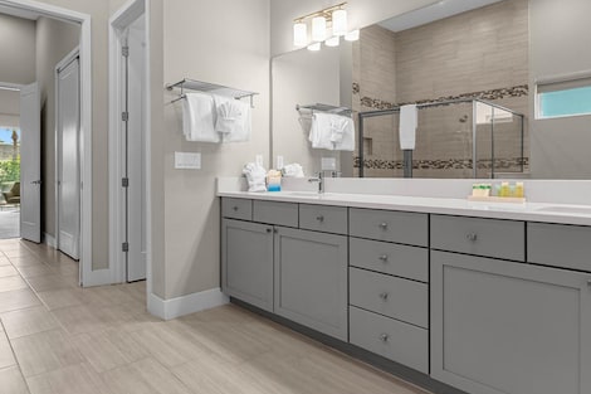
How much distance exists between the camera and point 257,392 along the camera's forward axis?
1825 millimetres

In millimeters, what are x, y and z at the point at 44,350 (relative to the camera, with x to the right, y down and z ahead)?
(-1371, 835, 2152)

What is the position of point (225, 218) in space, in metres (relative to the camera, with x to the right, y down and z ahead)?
(-0.51, 0.15, 2.88)

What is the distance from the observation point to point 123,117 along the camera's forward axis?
133 inches

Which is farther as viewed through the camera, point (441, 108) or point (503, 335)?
point (441, 108)

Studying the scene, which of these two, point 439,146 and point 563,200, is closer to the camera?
point 563,200

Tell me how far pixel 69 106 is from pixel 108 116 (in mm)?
1241

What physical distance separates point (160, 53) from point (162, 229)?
1187 mm

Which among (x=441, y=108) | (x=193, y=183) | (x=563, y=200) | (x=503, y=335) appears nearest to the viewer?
(x=503, y=335)

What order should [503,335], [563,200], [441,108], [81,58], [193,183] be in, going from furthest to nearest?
[81,58] → [193,183] → [441,108] → [563,200] → [503,335]

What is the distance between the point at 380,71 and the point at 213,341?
1934mm

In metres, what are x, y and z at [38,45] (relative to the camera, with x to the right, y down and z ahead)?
(-3.67, -2.15, 5.40)

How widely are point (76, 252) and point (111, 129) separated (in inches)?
64.7

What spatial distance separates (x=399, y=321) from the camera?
1882 mm

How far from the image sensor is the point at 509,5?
80.3 inches

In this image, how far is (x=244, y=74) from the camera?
3065 millimetres

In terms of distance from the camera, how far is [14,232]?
6.28 m

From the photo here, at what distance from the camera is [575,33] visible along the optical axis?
73.3 inches

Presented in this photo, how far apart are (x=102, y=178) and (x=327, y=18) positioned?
7.49 feet

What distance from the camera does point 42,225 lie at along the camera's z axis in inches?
209

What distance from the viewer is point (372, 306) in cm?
198

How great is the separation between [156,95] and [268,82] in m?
0.96

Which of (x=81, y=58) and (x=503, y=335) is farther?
(x=81, y=58)
